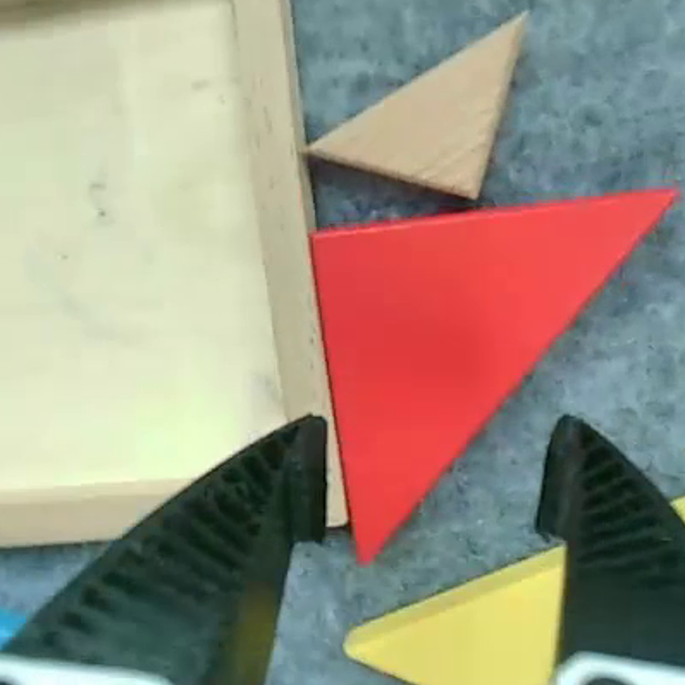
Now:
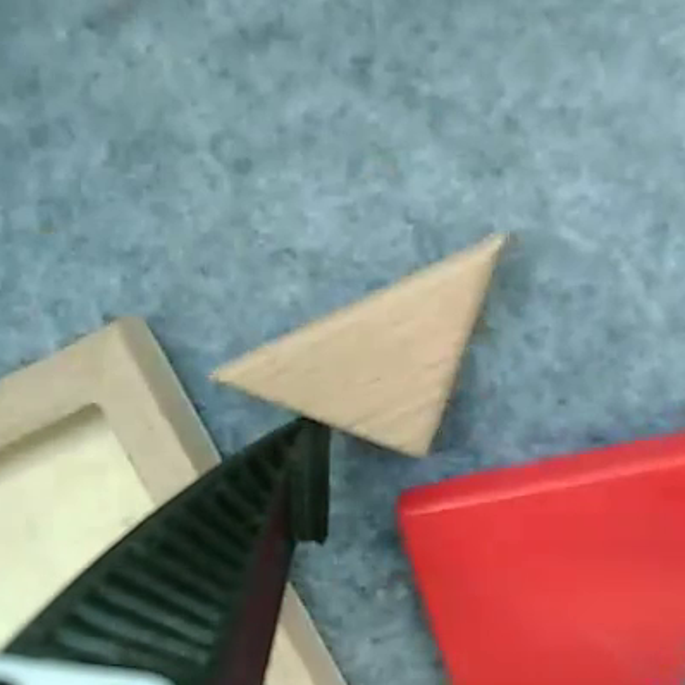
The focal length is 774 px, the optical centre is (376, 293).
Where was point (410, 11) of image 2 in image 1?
out of view
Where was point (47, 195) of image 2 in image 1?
out of view
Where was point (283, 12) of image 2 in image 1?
out of view
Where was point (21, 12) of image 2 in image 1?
out of view
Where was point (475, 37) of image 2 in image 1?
out of view
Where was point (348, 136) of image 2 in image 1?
out of view
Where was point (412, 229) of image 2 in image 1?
out of view
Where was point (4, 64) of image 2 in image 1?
out of view
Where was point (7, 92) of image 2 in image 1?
out of view
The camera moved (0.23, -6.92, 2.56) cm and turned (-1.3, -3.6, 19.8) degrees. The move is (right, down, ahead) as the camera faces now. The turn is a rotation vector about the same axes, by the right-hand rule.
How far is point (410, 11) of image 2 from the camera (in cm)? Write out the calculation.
In image 1: out of view, so can't triangulate
Depth by eye ≈ 10.6 cm
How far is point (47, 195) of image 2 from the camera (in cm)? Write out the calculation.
In image 1: out of view, so can't triangulate
Depth by eye ≈ 12.4 cm
